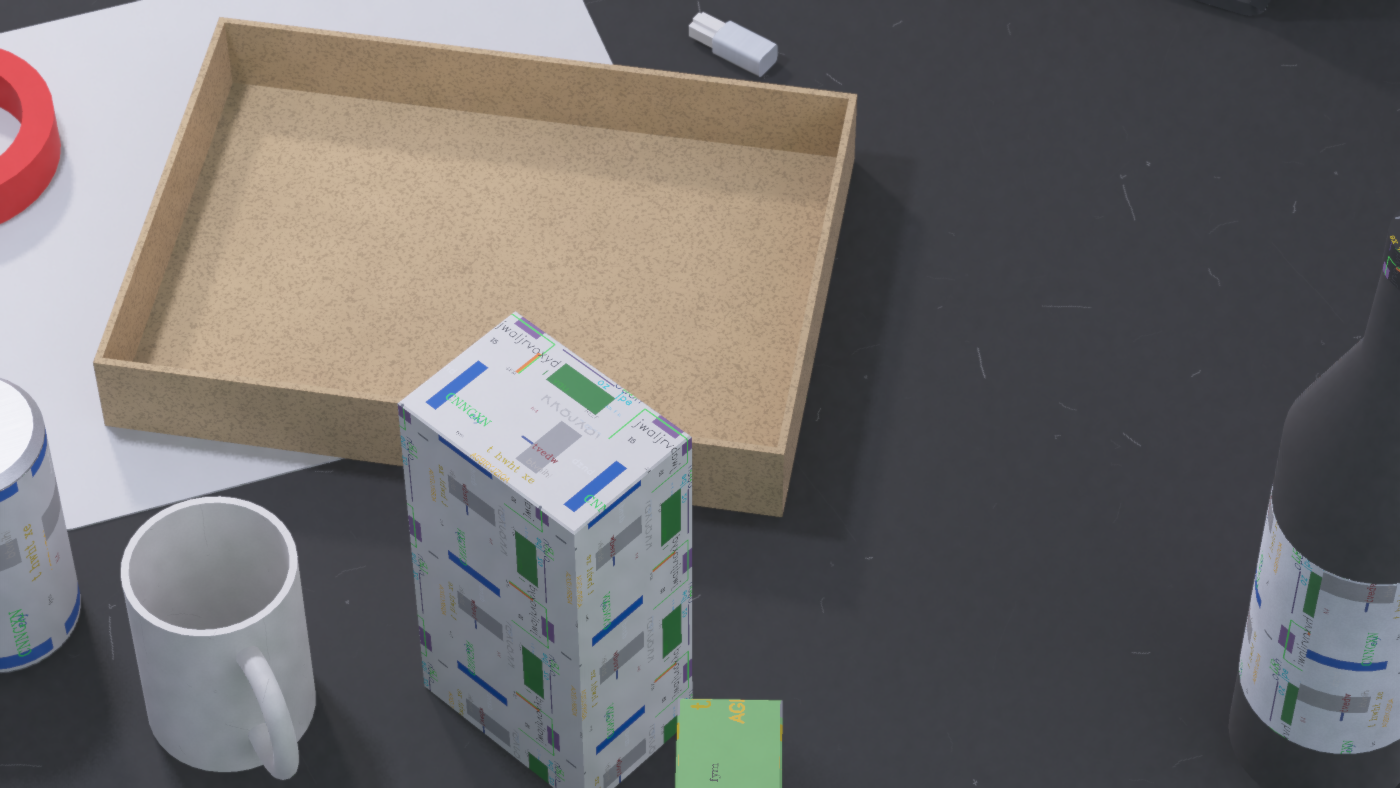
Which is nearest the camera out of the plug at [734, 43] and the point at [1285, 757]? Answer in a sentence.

Out of the plug at [734, 43] and the point at [1285, 757], closest to the camera is the point at [1285, 757].

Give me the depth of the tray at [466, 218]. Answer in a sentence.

Along the camera's viewing axis, the tray at [466, 218] is 1.71m out.

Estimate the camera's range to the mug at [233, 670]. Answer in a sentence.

The camera is separated from the mug at [233, 670] by 1.46m.

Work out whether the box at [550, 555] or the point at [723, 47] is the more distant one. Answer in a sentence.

Measured from the camera, the farther of the box at [550, 555] and the point at [723, 47] is the point at [723, 47].

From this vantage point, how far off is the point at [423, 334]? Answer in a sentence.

Measured from the camera, the point at [423, 334] is 1.66m away.

